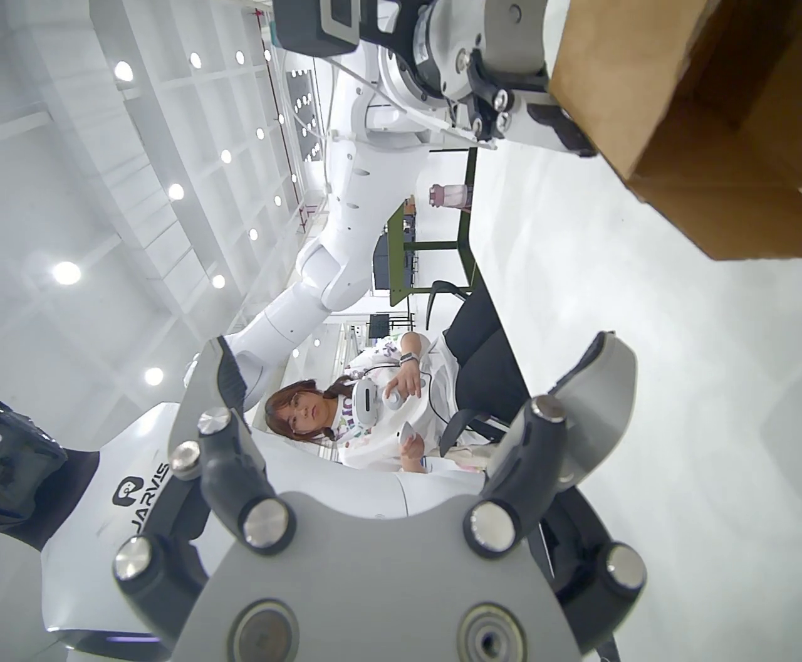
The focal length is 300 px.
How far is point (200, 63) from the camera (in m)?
4.22
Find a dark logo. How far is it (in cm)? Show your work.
Pixel: (132, 483)
Opposite edges: (120, 506), (135, 476)
Size in the image = sqrt((135 - 120)**2 + (506 - 476)**2) = 34 px
Actual size ~ 3.1 cm
Distance from the camera = focal length * actual size / size in the image = 300 * 3.1 / 34 = 27.4 cm
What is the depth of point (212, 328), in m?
4.87
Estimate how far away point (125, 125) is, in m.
3.60
